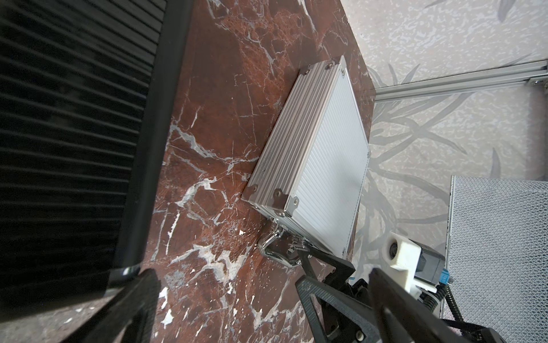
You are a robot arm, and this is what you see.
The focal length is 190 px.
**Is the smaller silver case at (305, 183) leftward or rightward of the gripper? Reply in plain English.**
From what I can see, right.

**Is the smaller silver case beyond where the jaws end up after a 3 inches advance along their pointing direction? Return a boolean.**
true

